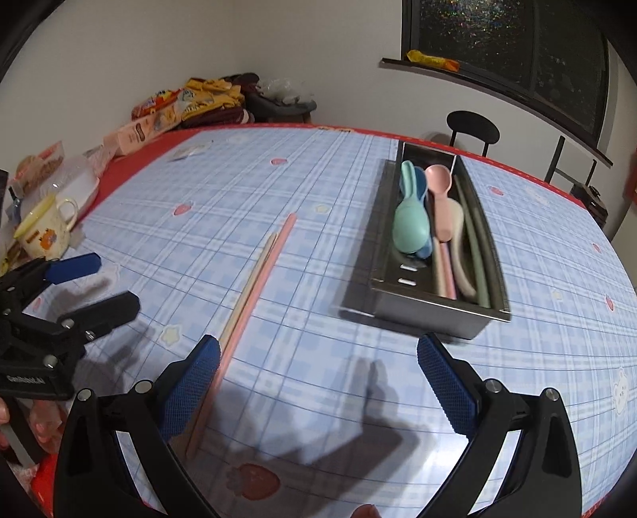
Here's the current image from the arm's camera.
spatial distance pixel (273, 317) to the black chair at (473, 127): 1.085 m
the grey metal tray at (430, 311) z-depth: 0.139 m
extra camera distance the black chair at (473, 127) compared to pixel (273, 317): 0.580 m
estimated 3D distance, pixel (416, 211) to the grey metal tray at (430, 311): 0.105 m
distance pixel (258, 232) to pixel (232, 66): 1.275 m
pixel (232, 66) distance from lens: 0.911 m
range to pixel (258, 232): 0.231 m
pixel (251, 219) depth from viewpoint: 0.245 m
